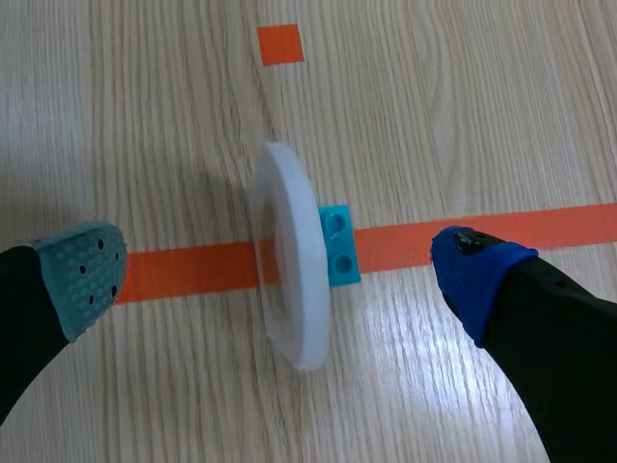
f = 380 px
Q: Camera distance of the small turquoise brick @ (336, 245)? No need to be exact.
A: 0.15 m.
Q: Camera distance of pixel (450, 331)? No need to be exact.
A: 0.17 m.
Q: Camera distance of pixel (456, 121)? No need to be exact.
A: 0.19 m.
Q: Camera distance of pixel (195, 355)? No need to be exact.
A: 0.15 m.
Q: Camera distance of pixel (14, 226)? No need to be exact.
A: 0.15 m.
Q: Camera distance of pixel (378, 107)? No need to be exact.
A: 0.18 m.
